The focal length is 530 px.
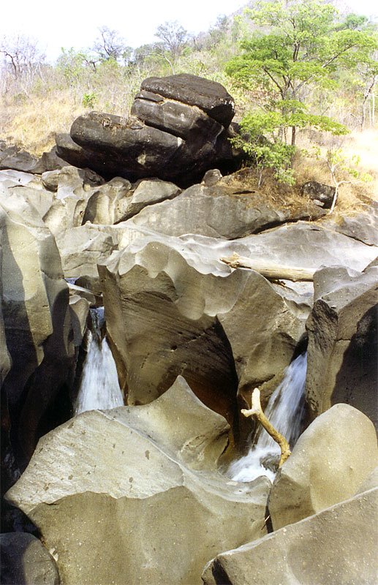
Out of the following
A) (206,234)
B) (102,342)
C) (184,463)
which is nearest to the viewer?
(184,463)

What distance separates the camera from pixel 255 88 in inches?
616

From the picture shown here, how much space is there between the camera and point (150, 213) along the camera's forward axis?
43.5ft

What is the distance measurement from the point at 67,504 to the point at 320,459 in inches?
63.3

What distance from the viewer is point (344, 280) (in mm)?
4586

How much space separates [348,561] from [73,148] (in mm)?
13231

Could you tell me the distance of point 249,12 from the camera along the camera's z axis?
15531 millimetres

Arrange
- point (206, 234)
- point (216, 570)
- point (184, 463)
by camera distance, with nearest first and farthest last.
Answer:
1. point (216, 570)
2. point (184, 463)
3. point (206, 234)

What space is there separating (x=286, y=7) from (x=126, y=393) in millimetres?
13725

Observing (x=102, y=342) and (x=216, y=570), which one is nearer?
(x=216, y=570)

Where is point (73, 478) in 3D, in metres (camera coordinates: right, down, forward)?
(-0.75, 1.21, 3.43)

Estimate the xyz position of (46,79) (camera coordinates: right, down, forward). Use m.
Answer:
(-6.14, -9.19, 22.80)

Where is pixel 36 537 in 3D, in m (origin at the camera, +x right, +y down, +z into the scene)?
(-0.94, 1.51, 3.27)

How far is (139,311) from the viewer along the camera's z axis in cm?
555

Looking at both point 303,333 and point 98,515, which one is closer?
point 98,515

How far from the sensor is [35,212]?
15.1 ft

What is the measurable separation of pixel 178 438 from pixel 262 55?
13324mm

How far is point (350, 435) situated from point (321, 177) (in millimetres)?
12884

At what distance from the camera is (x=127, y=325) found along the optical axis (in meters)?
5.64

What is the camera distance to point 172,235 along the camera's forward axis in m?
13.0

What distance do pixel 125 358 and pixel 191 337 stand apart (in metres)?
0.83

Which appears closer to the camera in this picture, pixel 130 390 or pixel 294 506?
pixel 294 506

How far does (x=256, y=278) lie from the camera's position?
5.16 meters
